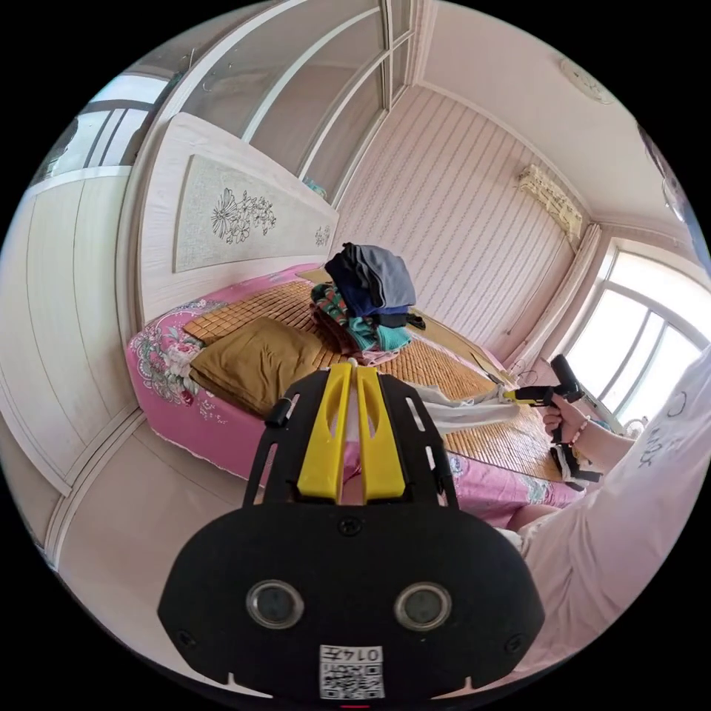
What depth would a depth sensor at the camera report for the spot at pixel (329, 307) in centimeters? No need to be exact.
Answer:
78 cm
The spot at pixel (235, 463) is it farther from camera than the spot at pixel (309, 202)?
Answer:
no
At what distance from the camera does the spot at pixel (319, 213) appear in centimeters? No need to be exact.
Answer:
142 cm
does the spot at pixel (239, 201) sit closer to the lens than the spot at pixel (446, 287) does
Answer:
yes
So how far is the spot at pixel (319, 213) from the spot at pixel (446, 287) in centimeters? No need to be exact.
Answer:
150 cm
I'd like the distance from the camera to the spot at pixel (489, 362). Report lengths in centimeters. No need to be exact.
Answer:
197 cm
